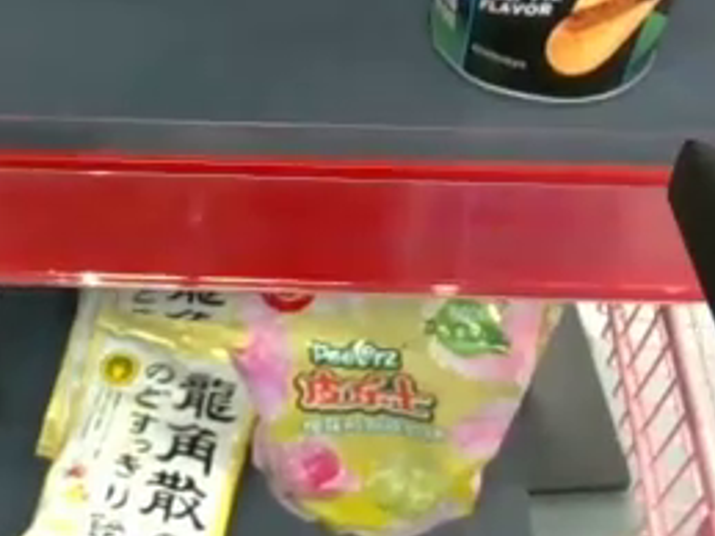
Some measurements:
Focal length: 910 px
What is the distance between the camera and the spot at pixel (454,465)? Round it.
55 cm
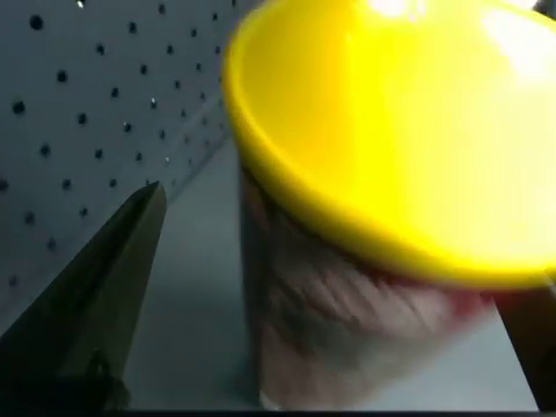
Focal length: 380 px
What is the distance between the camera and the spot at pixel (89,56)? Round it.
20 cm
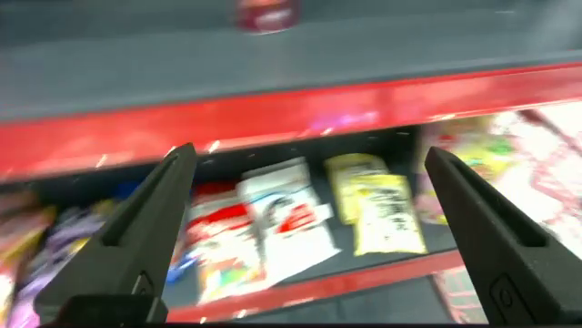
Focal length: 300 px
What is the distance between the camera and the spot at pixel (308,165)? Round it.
75 cm
